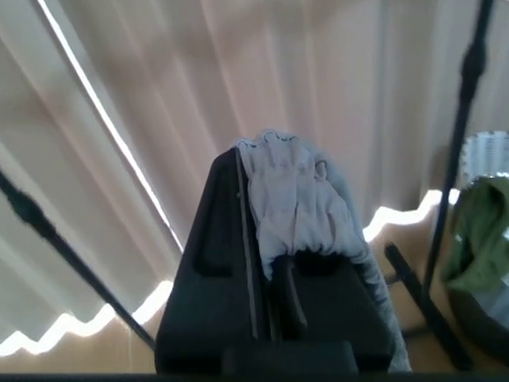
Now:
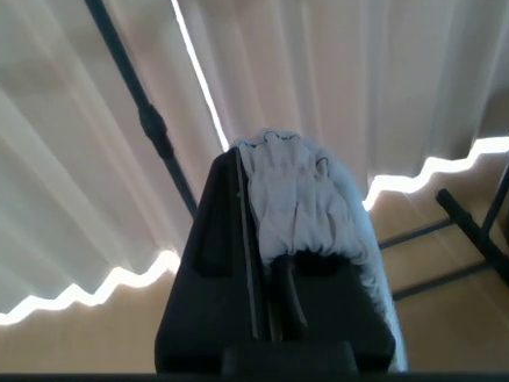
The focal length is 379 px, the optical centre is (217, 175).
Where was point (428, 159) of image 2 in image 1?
[379, 209]
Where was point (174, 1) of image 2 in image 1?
[77, 76]
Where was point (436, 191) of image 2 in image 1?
[385, 244]
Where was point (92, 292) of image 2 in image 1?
[36, 339]
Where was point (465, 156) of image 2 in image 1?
[415, 207]
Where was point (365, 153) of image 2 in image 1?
hidden
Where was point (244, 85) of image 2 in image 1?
[166, 147]
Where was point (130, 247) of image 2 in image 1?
[73, 298]
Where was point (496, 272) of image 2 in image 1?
[435, 336]
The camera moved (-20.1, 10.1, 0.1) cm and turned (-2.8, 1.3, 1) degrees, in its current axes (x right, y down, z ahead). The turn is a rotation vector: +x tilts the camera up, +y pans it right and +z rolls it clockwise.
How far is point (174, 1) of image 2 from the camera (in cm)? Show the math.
Match in image 1: (77, 76)
Lens distortion: small
Without the rotation = (77, 76) rotated by (2.8, -1.3, -1) degrees = (63, 58)
Parallax in x = 63 - 174 = -111 px
Pixels from centre = 63 - 217 = -154 px
Depth = (focal length * move right - pixels from centre * move ahead) / parallax = (379 * (-20.1) - (-154) * 0.1) / (-111) = (-7617.9 - (-15.4)) / (-111) = -7602.5 / (-111) = 68.5 cm
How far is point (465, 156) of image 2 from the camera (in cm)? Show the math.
Match in image 1: (415, 207)
Lens distortion: too large to triangulate
Estimated depth ≈ 124.2 cm
